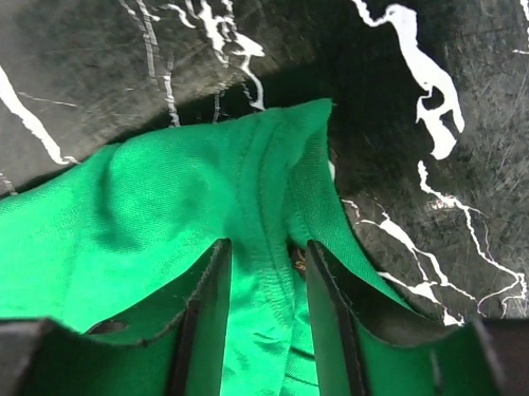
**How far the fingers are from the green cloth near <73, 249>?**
I'd put it at 3.6 inches.

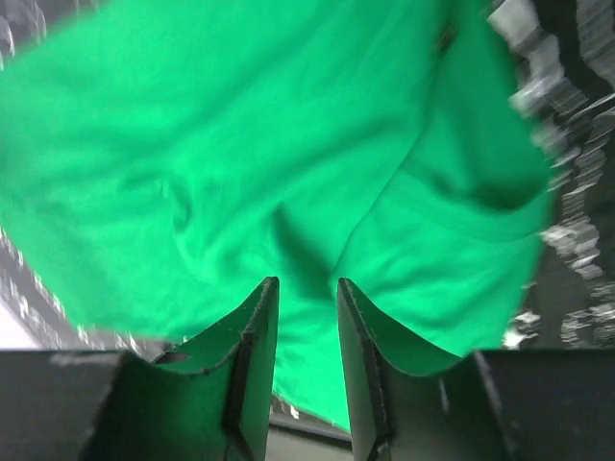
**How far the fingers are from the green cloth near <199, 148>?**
I'd put it at 5.8 inches.

